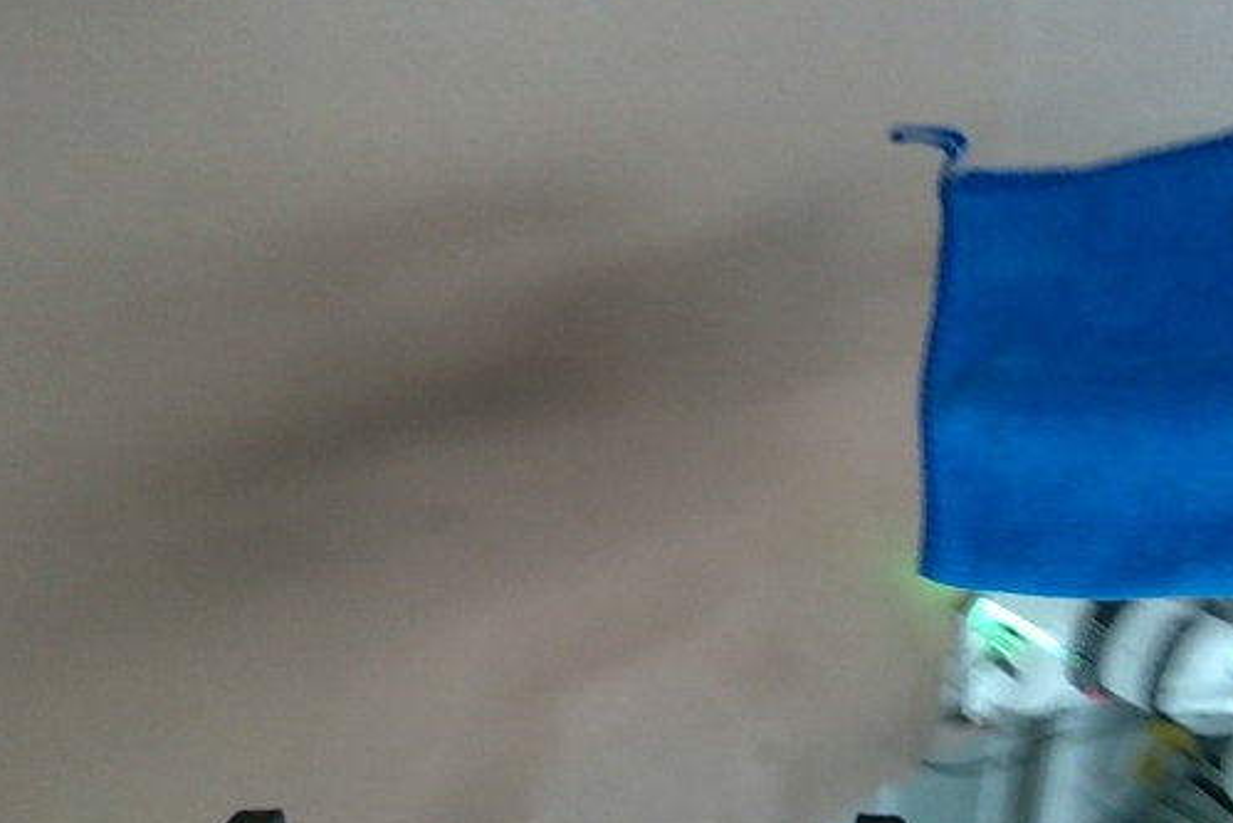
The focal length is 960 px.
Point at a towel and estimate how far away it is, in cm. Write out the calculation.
Pixel: (1167, 379)
Edge pixels: (1152, 154), (1152, 596)
Size in pixels = 596 − 154 = 442 px
Real size ≈ 16.5 cm
Distance from the camera = focal length × real size / size in pixels = 960 × 16.5 / 442 = 35.8 cm
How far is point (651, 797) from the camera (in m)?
0.855
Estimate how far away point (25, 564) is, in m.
0.498
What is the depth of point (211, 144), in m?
0.486
